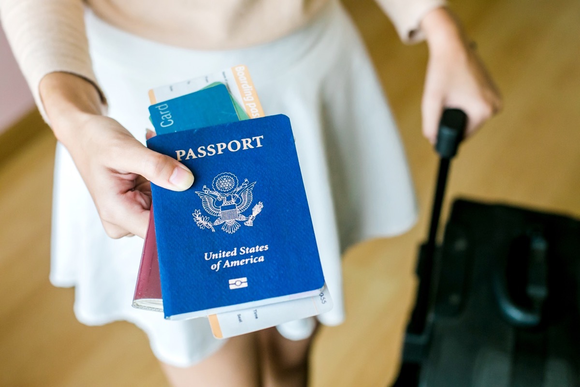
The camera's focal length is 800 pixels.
(1) How much jaw opening does the eagle emblem at (226, 203) require, in mm? A rough figure will do. Number only.
Solution: 43
